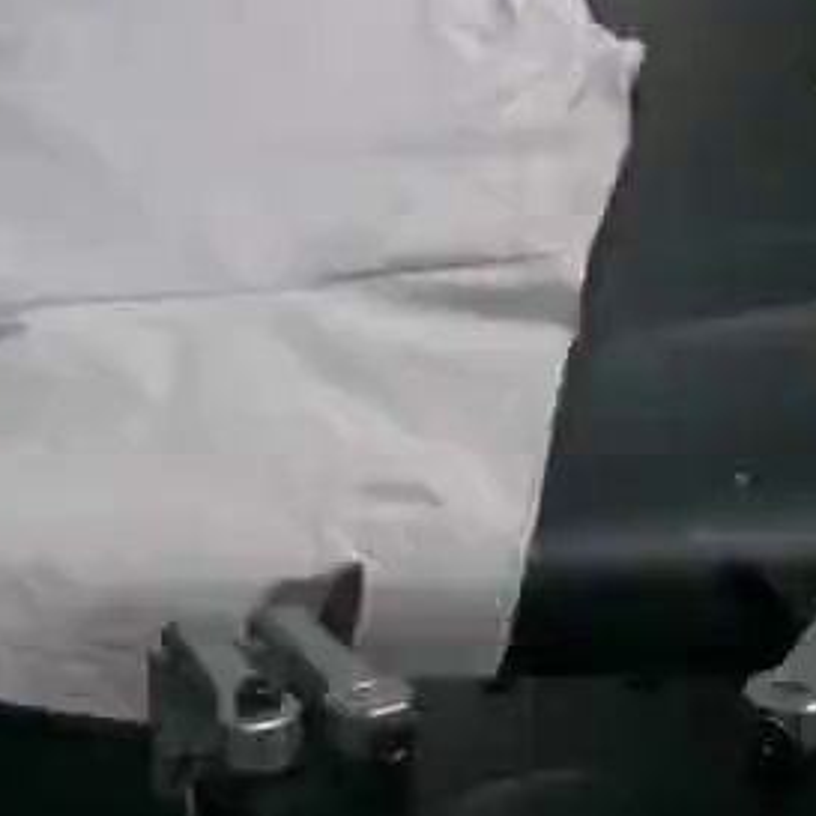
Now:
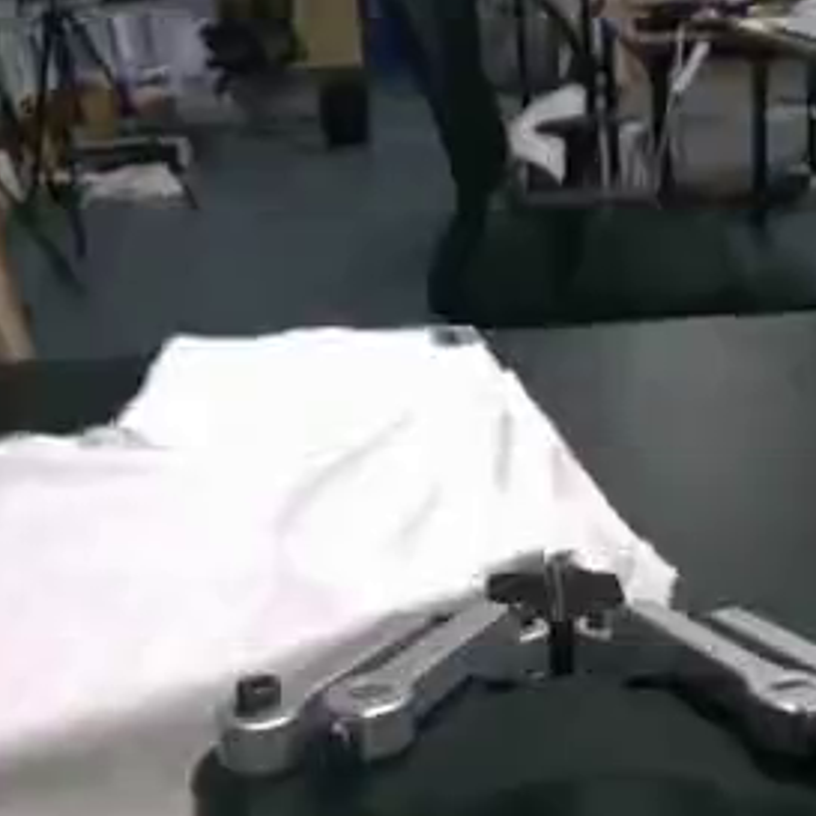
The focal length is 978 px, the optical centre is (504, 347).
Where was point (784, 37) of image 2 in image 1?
out of view
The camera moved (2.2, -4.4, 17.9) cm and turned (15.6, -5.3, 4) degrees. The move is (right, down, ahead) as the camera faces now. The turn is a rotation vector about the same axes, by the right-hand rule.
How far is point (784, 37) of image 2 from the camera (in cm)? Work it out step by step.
Match in image 1: out of view, so can't triangulate
Estimated depth ≈ 173.3 cm
